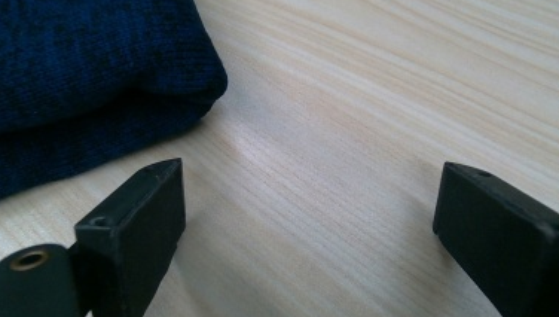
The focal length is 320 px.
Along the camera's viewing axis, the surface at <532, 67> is 139 millimetres out.
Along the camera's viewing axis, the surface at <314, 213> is 108 millimetres out.
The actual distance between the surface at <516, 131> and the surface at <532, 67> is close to 38 millimetres.
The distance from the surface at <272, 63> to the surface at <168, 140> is 54 millimetres.
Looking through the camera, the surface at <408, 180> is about 114 millimetres away.
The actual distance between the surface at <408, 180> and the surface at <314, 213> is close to 36 millimetres.
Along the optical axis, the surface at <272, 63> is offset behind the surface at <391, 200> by 27 millimetres.
